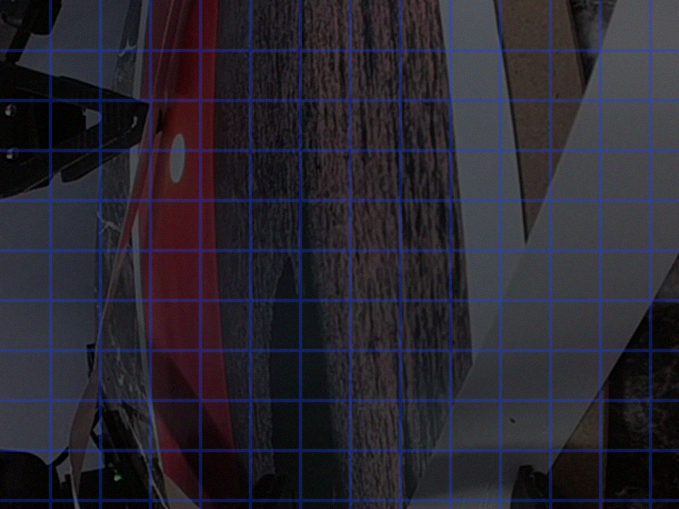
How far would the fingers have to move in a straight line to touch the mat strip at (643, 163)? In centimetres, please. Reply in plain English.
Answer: Straight-line range from the fingertips to the mat strip at (643, 163): 8.2 cm.
